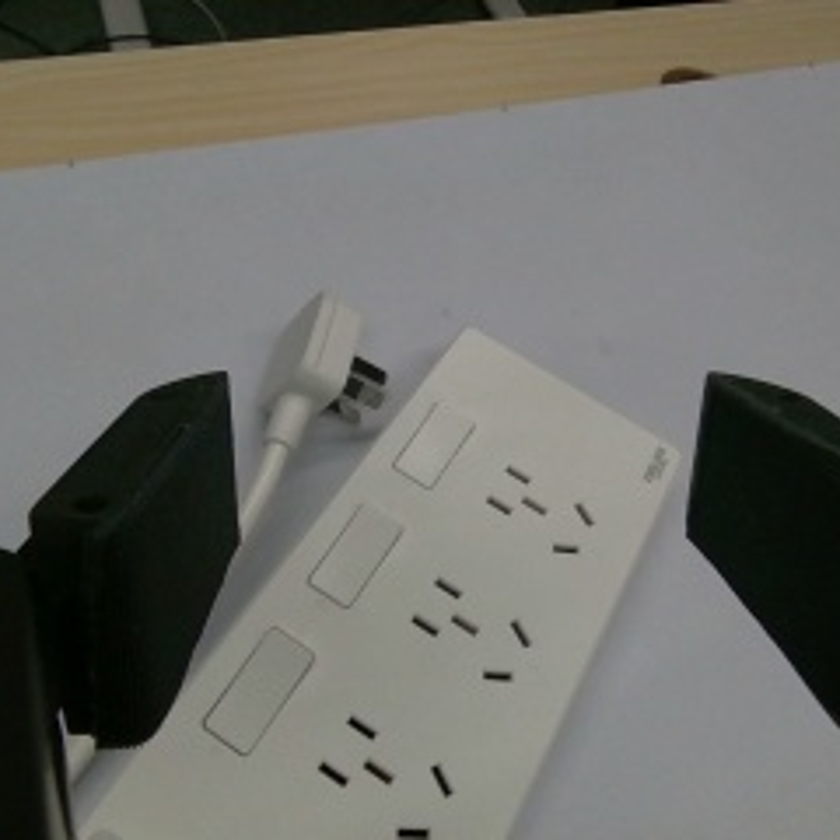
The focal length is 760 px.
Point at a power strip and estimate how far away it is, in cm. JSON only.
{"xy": [362, 726], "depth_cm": 19.0}
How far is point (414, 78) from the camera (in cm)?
40.0
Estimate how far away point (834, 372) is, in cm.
31.3
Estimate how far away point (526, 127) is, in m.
0.36
